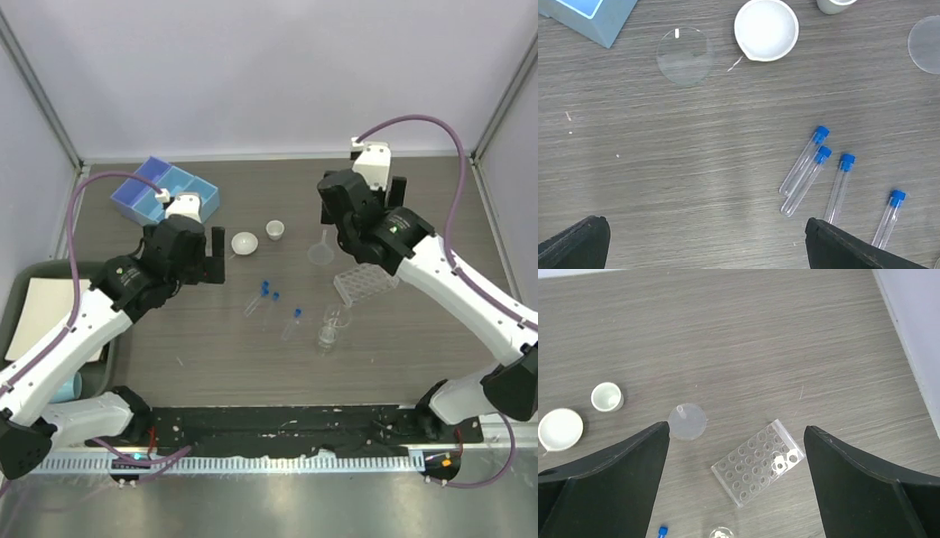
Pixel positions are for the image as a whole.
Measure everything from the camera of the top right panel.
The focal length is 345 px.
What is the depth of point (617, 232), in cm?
36.2
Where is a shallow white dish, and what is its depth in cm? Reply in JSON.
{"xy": [766, 29], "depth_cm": 35.5}
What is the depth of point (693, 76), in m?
0.36
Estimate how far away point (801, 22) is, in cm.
37.0
